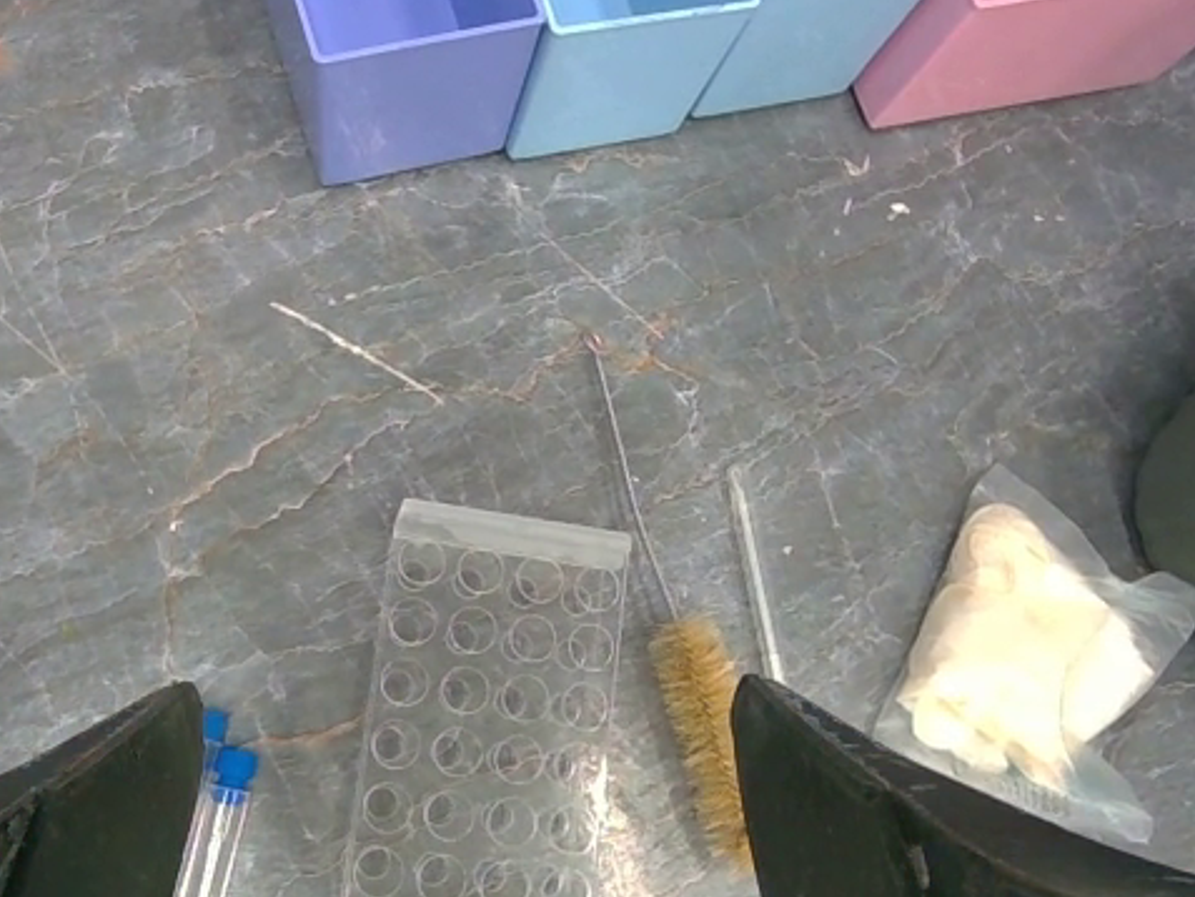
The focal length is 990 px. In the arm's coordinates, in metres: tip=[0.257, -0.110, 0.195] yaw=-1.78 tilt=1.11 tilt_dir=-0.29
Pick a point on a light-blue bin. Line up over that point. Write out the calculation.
Light-blue bin: at (632, 48)
Spot straight below the gripper: (385, 761)
Error right in the image ≈ 0.072 m
Error up in the image ≈ 0.227 m
Image right, in the arm's axes = (cos(yaw), sin(yaw)) = (cos(-1.78), sin(-1.78)) = (-0.208, -0.978)
Image up, in the arm's axes = (-sin(yaw), cos(yaw)) = (0.978, -0.208)
Move = error right × image right + error up × image up = 0.072 × (-0.208, -0.978) + 0.227 × (0.978, -0.208) = (0.207, -0.118) m
Target = tip + move = (0.257, -0.110) + (0.207, -0.118) = (0.464, -0.228) m
Distance to move = √(0.207² + (-0.118)²) = 0.238 m
Already lined up (within 0.02 m)? 0.238 ≥ 0.02, so no
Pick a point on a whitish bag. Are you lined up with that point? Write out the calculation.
Whitish bag: at (1040, 645)
Spot straight below the gripper: (385, 761)
Error right in the image ≈ 0.232 m
Error up in the image ≈ 0.040 m
Image right, in the arm's axes = (cos(yaw), sin(yaw)) = (cos(-1.78), sin(-1.78)) = (-0.208, -0.978)
Image up, in the arm's axes = (-sin(yaw), cos(yaw)) = (0.978, -0.208)
Move = error right × image right + error up × image up = 0.232 × (-0.208, -0.978) + 0.040 × (0.978, -0.208) = (-0.009, -0.235) m
Target = tip + move = (0.257, -0.110) + (-0.009, -0.235) = (0.248, -0.345) m
Distance to move = √((-0.009)² + (-0.235)²) = 0.235 m
Lined up (within 0.02 m)? 0.235 ≥ 0.02, so no
